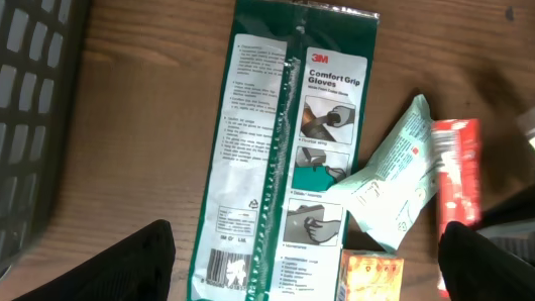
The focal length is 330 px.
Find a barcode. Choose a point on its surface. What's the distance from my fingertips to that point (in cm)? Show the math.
Where the fingertips would meet: at (301, 239), depth ≈ 9.5 cm
Barcode: at (226, 275), depth ≈ 27.8 cm
Ahead = object depth - fingertip depth = 27.8 - 9.5 = 18.3 cm
Right of the fingertips ≈ -6.6 cm
Down from the fingertips ≈ 9.5 cm
Straight-line distance = sqrt(ahead^2 + right^2 + down^2) = sqrt(18.3^2 + (-6.6)^2 + 9.5^2) = 21.6 cm
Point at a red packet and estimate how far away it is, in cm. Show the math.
Position in the image: (455, 132)
Edges: (437, 178), (478, 175)
Apparent size = sqrt((478 - 437)^2 + (178 - 175)^2) = 41 px
True size ≈ 3.3 cm
Distance from the camera = focal length * true size / apparent size = 330 * 3.3 / 41 = 26.6 cm
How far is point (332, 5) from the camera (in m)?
0.32
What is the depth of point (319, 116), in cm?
30.0
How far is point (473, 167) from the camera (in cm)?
27.7
